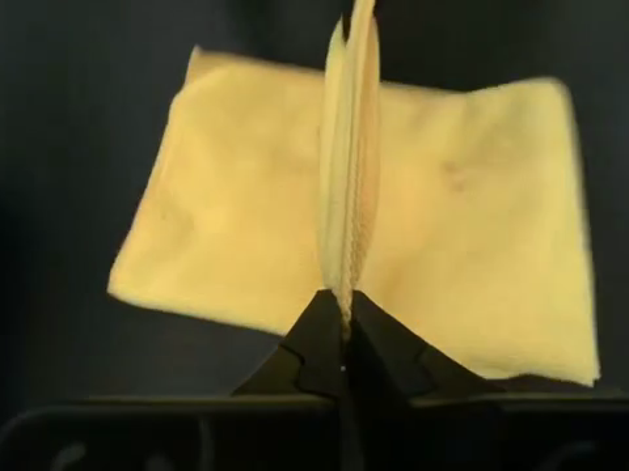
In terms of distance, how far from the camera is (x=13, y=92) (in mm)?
247

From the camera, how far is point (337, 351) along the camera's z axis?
7.3 cm

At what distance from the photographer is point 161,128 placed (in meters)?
0.237

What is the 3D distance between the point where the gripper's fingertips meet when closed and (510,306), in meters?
0.113

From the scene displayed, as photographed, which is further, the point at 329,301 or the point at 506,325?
the point at 506,325

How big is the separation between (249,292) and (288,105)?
104 mm

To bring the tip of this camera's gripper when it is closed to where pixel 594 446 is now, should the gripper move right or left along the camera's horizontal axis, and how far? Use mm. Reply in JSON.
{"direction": "right", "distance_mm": 17}

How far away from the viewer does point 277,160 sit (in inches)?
8.79

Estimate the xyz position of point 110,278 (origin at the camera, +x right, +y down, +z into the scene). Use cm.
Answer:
(-10.4, 2.2, 21.2)

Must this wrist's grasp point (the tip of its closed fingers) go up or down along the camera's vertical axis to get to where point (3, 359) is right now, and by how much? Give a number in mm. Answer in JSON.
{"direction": "down", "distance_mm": 41}

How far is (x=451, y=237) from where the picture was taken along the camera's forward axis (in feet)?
0.655

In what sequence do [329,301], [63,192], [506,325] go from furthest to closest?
[63,192]
[506,325]
[329,301]

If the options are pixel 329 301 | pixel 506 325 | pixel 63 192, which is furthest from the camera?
pixel 63 192

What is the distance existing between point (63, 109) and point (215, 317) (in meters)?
0.156

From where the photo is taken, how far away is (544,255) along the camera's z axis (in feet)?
0.648

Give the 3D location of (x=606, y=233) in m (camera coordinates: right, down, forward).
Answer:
(0.145, -0.001, 0.213)

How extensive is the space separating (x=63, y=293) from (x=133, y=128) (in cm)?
9.8

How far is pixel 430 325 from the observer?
0.607ft

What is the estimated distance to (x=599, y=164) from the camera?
224mm

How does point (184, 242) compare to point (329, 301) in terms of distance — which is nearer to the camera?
point (329, 301)

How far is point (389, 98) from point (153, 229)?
0.468 ft

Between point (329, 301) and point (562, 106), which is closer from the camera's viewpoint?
point (329, 301)

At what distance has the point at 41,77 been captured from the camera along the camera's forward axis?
249 millimetres

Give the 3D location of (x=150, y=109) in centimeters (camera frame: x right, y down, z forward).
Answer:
(-9.5, -7.3, 24.1)

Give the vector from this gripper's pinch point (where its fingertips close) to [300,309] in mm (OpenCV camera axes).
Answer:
(-14, 15, 93)

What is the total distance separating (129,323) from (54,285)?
46 mm

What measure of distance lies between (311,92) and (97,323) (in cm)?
16.5
